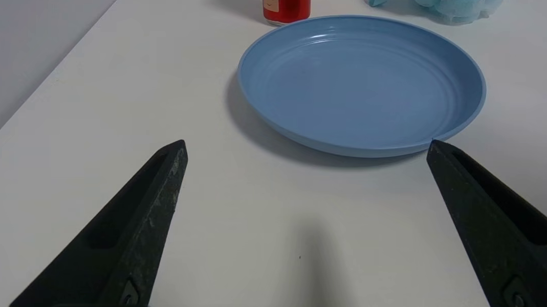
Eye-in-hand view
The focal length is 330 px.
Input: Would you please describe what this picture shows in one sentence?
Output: An empty blue plate sits on a pale tabletop between two black gripper fingers, with part of a red object and a light blue, frilly mesh item behind it.
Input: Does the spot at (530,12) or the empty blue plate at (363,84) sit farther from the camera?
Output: the spot at (530,12)
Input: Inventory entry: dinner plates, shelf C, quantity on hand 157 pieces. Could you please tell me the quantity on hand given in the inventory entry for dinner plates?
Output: The inventory entry lists 157 pieces on hand.
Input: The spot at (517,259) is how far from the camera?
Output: approx. 7.6 centimeters
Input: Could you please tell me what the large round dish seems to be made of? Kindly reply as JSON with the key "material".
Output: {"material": "plastic"}
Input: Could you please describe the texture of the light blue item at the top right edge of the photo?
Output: Frilly and mesh-like
